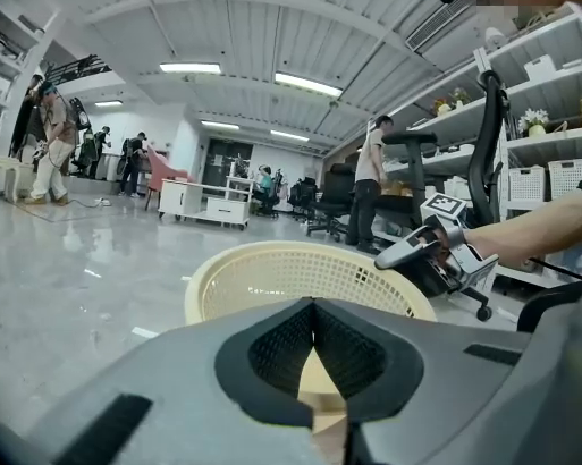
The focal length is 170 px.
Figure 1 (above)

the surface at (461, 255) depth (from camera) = 0.6 ft
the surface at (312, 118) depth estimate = 13.8 ft
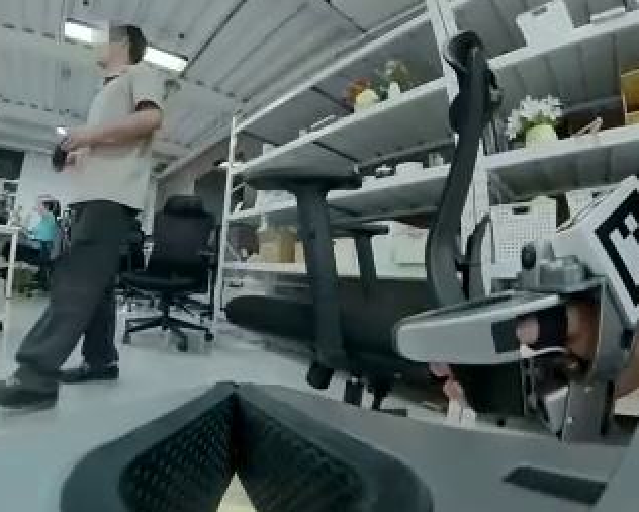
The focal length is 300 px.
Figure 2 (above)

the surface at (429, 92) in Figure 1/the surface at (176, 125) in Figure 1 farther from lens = the surface at (176, 125) in Figure 1
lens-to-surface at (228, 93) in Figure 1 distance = 11.2 ft
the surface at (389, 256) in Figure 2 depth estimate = 4.8 ft
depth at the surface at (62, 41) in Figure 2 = 6.7 ft
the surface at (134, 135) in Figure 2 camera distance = 2.9 ft
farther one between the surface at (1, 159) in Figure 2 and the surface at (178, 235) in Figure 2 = the surface at (1, 159) in Figure 2
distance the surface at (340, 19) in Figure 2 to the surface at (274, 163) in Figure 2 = 4.6 ft
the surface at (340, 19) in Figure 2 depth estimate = 7.4 ft
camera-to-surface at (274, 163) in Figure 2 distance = 7.6 ft
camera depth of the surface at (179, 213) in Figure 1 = 5.6 ft
